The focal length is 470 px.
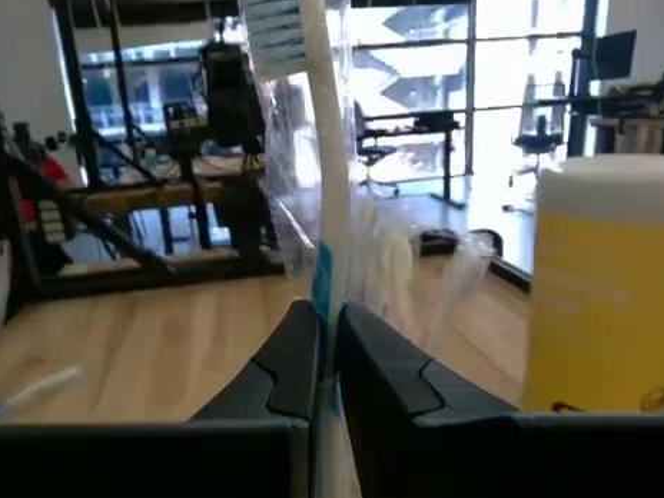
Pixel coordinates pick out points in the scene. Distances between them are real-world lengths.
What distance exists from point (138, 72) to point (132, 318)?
3250 millimetres

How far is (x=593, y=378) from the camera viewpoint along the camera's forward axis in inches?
13.23

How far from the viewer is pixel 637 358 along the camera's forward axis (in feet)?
1.052

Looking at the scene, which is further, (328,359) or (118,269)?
(118,269)

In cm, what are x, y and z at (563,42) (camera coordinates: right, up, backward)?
(220.4, 198.3, -462.7)

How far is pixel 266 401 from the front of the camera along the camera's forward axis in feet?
0.203

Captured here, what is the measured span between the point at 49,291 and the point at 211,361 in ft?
1.184

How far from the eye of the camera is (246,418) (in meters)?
0.057

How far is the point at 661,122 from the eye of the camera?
3.191 meters

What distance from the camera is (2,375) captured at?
19.24 inches

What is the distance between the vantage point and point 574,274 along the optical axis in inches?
12.89

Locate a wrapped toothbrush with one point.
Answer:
[319, 208]

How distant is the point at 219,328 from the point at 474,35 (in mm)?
4728

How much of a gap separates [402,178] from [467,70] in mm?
1205

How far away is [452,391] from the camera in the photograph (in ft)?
0.220

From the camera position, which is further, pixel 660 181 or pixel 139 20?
pixel 139 20

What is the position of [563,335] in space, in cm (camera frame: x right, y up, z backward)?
(16.2, -6.1, -34.3)

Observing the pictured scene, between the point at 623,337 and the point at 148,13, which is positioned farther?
the point at 148,13
